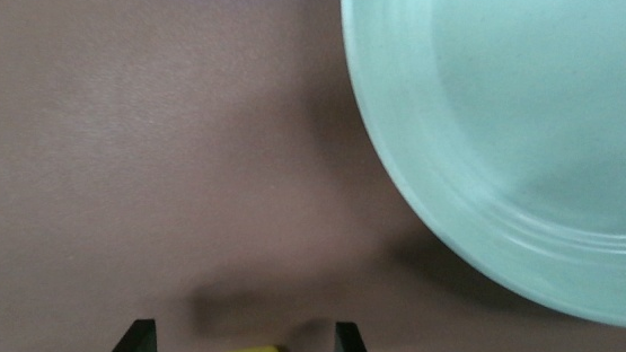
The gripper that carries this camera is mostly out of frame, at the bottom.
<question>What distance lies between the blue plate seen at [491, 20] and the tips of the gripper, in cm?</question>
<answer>13.9</answer>
